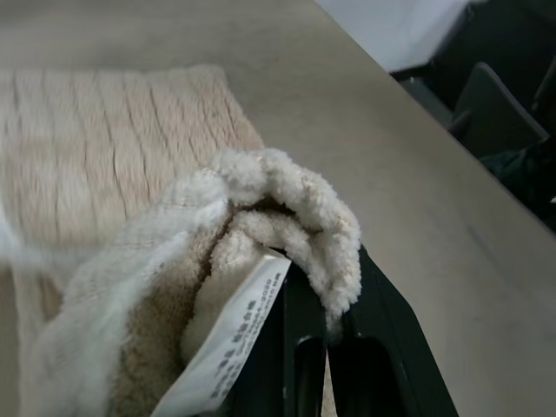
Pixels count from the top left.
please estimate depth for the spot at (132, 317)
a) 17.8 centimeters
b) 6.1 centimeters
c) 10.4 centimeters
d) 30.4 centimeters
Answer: b
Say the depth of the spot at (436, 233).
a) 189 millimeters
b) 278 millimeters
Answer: a
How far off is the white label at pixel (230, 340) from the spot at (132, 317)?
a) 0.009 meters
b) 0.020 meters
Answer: b
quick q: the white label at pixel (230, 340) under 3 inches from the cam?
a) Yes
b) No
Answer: a
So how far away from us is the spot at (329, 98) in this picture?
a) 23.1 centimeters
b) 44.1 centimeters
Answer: a
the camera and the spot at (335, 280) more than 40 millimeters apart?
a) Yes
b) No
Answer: a
